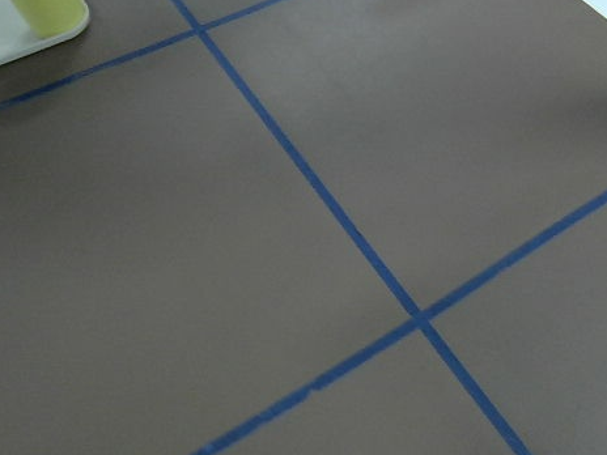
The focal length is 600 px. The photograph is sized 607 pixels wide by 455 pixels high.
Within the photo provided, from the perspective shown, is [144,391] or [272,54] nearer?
[144,391]

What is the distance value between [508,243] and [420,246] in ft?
0.252

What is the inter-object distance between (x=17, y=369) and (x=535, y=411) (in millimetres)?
389

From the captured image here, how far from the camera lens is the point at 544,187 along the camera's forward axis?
54.4cm

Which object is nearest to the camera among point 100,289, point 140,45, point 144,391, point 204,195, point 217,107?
point 144,391

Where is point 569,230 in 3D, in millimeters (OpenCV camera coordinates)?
(234, 3, 519)

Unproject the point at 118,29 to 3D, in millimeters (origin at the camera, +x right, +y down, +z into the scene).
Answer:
(-201, -217, 671)

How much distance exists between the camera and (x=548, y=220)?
525 mm

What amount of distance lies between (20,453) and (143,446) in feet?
0.279

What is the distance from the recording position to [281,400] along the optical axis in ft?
1.485

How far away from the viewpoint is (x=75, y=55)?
65.1cm

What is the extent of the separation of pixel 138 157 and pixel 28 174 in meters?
0.098

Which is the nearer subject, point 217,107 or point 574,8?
point 217,107

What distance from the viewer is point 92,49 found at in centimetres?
65.6

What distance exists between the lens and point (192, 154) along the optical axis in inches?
22.71

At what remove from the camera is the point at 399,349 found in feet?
1.539

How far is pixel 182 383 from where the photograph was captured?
46.2 centimetres

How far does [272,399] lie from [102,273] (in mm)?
179

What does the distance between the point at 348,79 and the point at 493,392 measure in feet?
1.123

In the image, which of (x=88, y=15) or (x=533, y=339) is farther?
(x=88, y=15)

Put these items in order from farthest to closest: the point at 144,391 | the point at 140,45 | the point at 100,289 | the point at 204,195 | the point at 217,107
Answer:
the point at 140,45, the point at 217,107, the point at 204,195, the point at 100,289, the point at 144,391

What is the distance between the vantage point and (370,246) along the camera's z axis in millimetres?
518

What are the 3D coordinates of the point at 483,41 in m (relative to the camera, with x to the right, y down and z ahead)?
(0.197, -0.205, 0.647)
